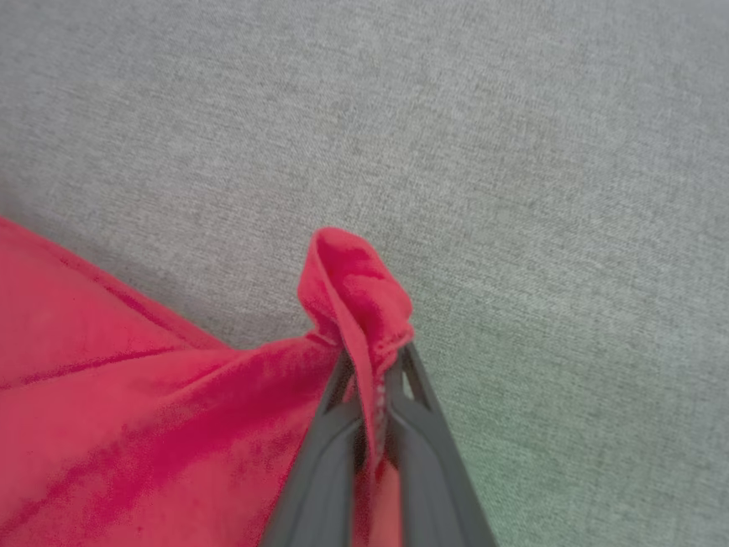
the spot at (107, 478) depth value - 11.2 cm.
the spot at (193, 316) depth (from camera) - 14.3 cm.
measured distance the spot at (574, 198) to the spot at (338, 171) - 8.9 cm.
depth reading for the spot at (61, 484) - 11.2 cm.
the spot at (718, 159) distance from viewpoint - 16.1 cm.
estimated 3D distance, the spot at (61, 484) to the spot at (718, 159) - 25.2 cm.
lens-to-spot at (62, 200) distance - 15.3 cm.
